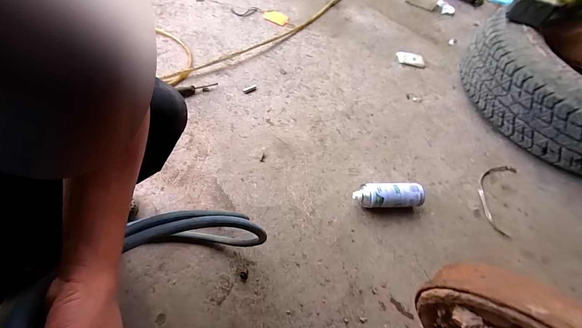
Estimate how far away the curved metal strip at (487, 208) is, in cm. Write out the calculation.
Edge pixels: (508, 165), (501, 234)
Actual span ≈ 21.1 cm
Apparent span = sqrt((508 - 501)^2 + (234 - 165)^2) = 69 px
Focal length ≈ 280 px
Depth = focal length * actual span / apparent span = 280 * 21.1 / 69 = 85.6 cm
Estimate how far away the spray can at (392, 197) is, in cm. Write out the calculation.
Edge pixels: (352, 195), (425, 195)
Actual span ≈ 20.2 cm
Apparent span = 425 - 352 = 73 px
Depth = focal length * actual span / apparent span = 280 * 20.2 / 73 = 77.5 cm
